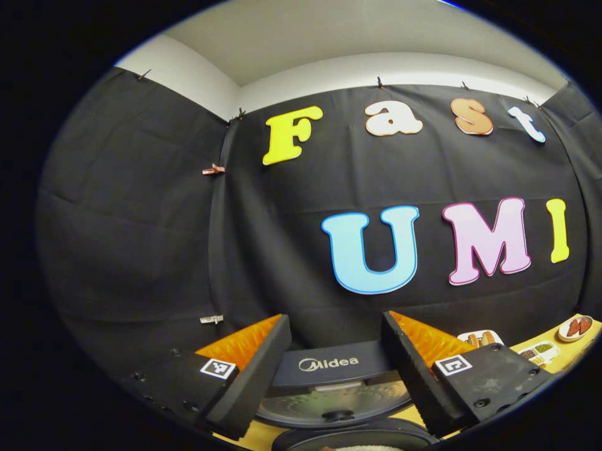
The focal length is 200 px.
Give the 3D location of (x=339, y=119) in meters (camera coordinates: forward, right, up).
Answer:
(0.751, 0.149, 0.529)

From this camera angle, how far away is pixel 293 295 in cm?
64.3

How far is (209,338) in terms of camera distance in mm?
610

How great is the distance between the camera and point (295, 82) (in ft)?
3.026

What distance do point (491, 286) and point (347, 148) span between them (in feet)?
2.563

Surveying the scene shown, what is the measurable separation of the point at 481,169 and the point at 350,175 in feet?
1.666

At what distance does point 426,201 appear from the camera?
1.827 feet

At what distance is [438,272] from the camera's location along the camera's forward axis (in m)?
0.496

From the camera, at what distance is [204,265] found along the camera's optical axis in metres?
0.727

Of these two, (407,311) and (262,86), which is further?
(262,86)

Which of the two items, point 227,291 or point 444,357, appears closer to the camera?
point 444,357

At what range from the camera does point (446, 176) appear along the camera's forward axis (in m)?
0.536

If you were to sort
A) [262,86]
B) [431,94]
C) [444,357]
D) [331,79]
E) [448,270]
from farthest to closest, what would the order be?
[262,86]
[331,79]
[431,94]
[448,270]
[444,357]

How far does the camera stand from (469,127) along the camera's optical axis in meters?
0.496

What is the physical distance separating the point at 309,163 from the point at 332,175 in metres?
0.116

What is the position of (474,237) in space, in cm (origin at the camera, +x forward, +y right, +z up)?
(46.3, 54.9, -4.2)

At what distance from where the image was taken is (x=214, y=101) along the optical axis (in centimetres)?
92.7

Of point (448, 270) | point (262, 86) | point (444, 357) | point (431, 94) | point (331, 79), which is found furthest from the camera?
point (262, 86)

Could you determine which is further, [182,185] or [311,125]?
[311,125]

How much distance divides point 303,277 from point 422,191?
0.519 meters

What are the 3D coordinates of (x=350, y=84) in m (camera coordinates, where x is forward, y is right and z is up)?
(0.755, 0.212, 0.823)

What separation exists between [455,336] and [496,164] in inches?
28.84

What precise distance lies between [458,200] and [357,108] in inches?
24.18
